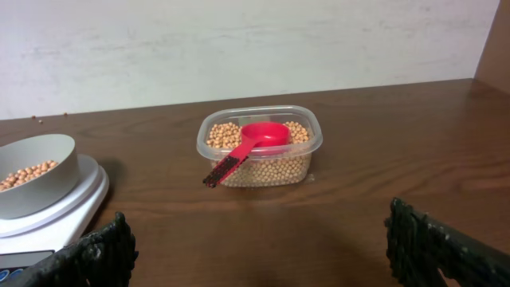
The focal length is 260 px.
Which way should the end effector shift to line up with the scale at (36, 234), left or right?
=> Left, as far as I can tell.
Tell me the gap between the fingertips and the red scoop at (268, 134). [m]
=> 0.255 m from the fingertips.
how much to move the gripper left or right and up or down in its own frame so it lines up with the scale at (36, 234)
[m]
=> It's 0.240 m left and 0.139 m down.
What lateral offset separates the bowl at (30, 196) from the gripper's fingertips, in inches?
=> 9.3 in left, approximately.
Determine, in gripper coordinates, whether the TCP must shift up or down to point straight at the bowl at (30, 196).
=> It's down in the gripper's frame.
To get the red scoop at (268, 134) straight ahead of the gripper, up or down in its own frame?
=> Move the gripper down.
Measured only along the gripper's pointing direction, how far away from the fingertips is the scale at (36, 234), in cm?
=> About 14.1 cm along the axis.
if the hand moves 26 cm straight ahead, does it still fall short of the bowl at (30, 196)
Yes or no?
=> No.
